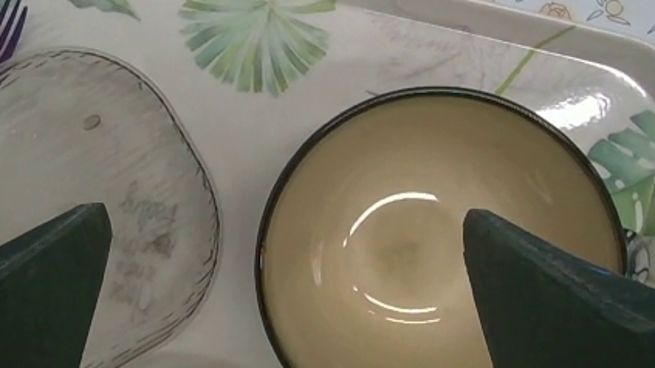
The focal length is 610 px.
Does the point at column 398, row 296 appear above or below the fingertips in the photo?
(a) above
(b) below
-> (b) below
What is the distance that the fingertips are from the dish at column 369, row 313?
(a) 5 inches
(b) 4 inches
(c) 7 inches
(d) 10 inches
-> (a) 5 inches
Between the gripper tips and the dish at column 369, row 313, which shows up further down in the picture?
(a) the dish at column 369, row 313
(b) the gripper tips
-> (a) the dish at column 369, row 313
